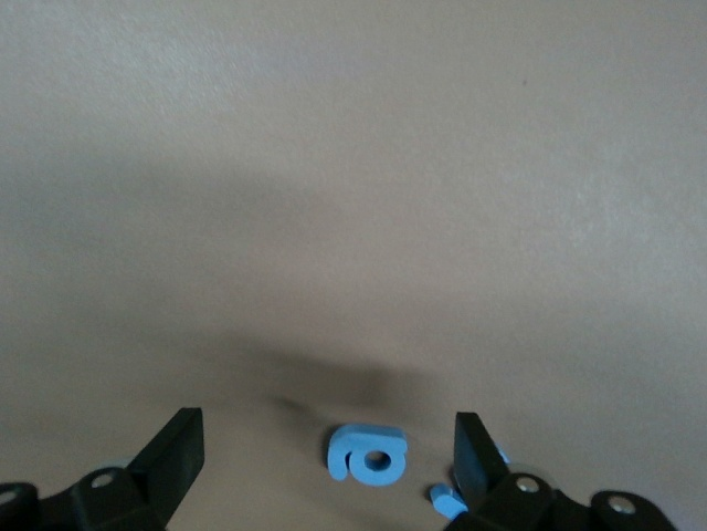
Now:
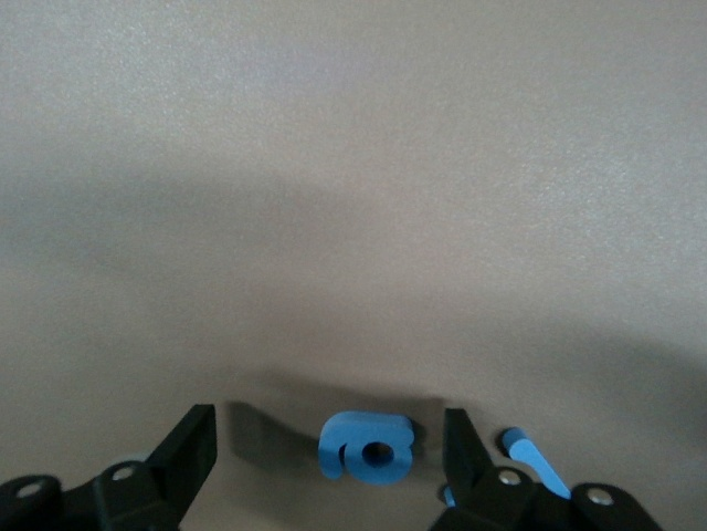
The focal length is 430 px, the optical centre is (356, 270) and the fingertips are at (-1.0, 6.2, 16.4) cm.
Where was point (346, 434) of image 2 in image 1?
[351, 444]
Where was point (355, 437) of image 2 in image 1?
[358, 447]
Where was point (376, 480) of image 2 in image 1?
[376, 481]
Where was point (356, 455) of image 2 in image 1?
[359, 461]
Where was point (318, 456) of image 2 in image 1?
[327, 461]
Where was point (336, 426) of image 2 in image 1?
[342, 437]
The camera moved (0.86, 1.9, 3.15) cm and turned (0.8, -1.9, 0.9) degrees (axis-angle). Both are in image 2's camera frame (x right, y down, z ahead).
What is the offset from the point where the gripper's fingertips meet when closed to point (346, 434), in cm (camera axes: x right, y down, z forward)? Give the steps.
Same point in image 1: (351, 444)
Lens distortion: small
Without the rotation = (351, 444) rotated by (-0.8, 1.9, -0.9) degrees = (368, 451)
Shift in x = 368 − 346 = 22 px
Pixels from centre = 368 − 356 = 12 px
Depth = (focal length × move right − pixels from centre × move ahead) ÷ shift = (430 × 0.86 − 12 × 3.15) ÷ 22 = (369.8 − 37.8) ÷ 22 = 332 ÷ 22 = 15.1 cm
Right of the camera = (x − centre x) × depth ÷ focal length = (346 − 356) × 15.1 ÷ 430 = -0.4 cm
Down from the camera = (y − centre y) × depth ÷ focal length = (434 − 270) × 15.1 ÷ 430 = 5.8 cm
Offset = (right, down, depth) − fingertips = (-0.4, 5.8, 15.1) − (-1.0, 6.2, 16.4) = (0.6, -0.4, -1.3) cm
Is that point where the fingertips would close? yes
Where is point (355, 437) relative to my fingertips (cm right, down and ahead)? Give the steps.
Same point in image 1: (358, 447)
Lens distortion: small
Without the rotation = (358, 447) rotated by (-0.8, 1.9, -0.9) degrees = (375, 454)
Shift in x = 375 − 355 = 20 px
Pixels from centre = 375 − 356 = 19 px
Depth = (focal length × move right − pixels from centre × move ahead) ÷ shift = (430 × 0.86 − 19 × 3.15) ÷ 20 = (369.8 − 59.85) ÷ 20 = 309.95 ÷ 20 = 15.5 cm
Right of the camera = (x − centre x) × depth ÷ focal length = (355 − 356) × 15.5 ÷ 430 = 0.0 cm
Down from the camera = (y − centre y) × depth ÷ focal length = (437 − 270) × 15.5 ÷ 430 = 6.0 cm
Offset = (right, down, depth) − fingertips = (0.0, 6.0, 15.5) − (-1.0, 6.2, 16.4) = (1.0, -0.2, -0.9) cm
Is that point where the fingertips would close? yes
